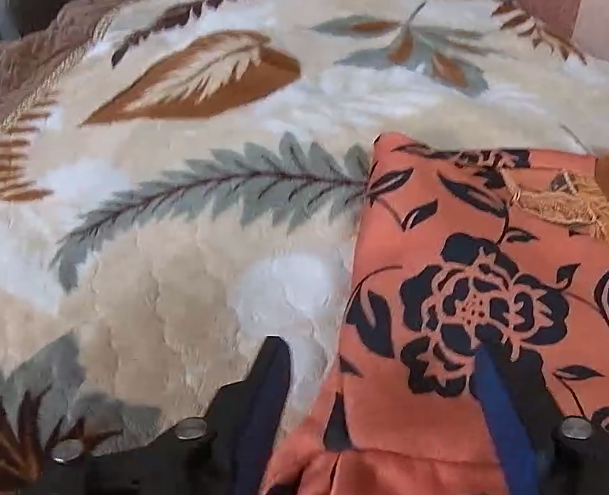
Q: Farther one, point 399,151 or point 131,122?
A: point 131,122
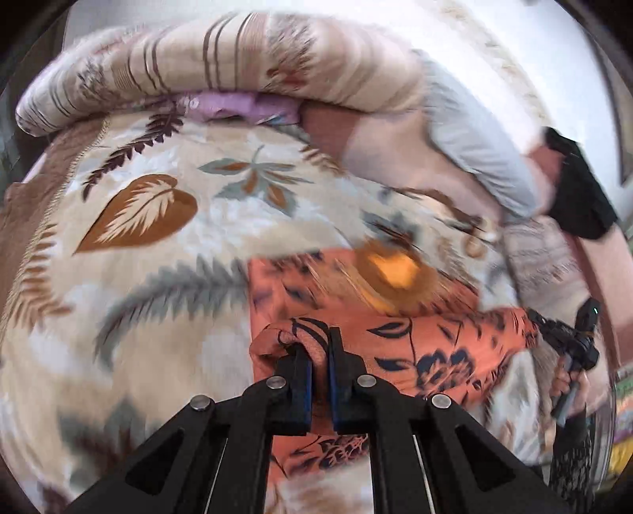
Q: Farther one, the purple cloth at 241,107 or the grey pillow at 475,138?
A: grey pillow
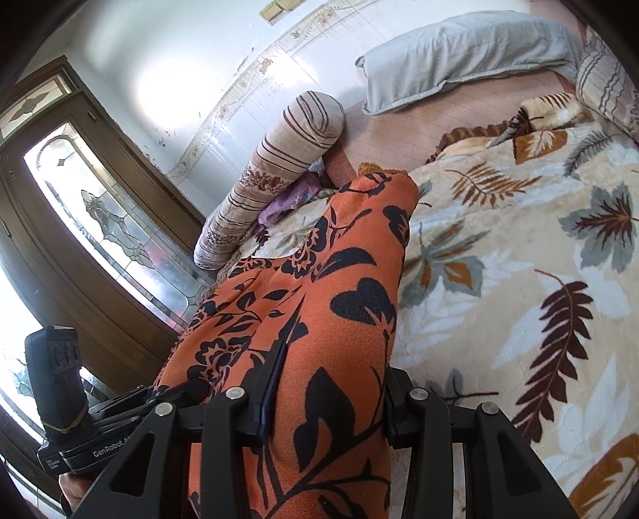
Q: Farther one, point 496,401 or the bedspread at 519,280?
A: bedspread at 519,280
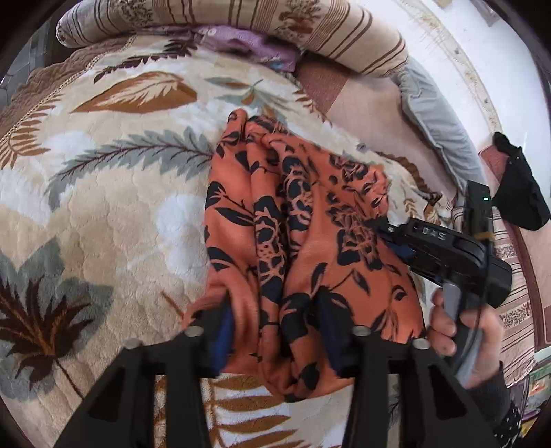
Q: Farther one, point 413,105 or the orange floral garment at 309,214?
A: point 413,105
